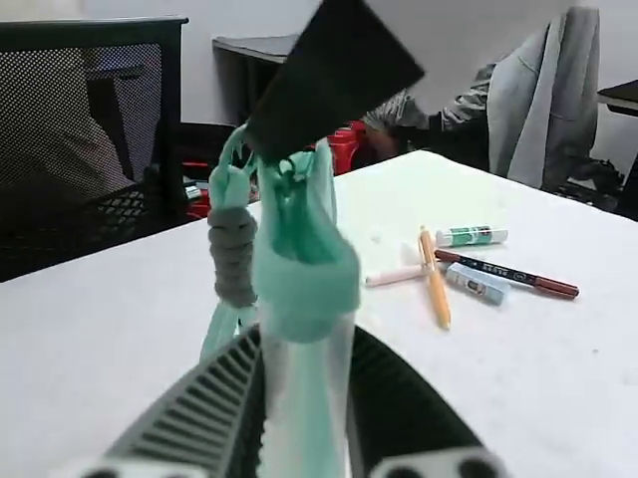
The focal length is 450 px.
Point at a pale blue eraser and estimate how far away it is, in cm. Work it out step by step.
Location: (481, 284)
Edge pixels: (446, 271), (506, 295)
Span in the image = sqrt((506 - 446)**2 + (295 - 271)**2) = 65 px
Real span ~ 5.8 cm
Distance = focal length * real span / span in the image = 450 * 5.8 / 65 = 40.2 cm
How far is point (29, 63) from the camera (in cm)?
55.6
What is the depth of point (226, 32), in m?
2.039
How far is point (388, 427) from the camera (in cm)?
9.0
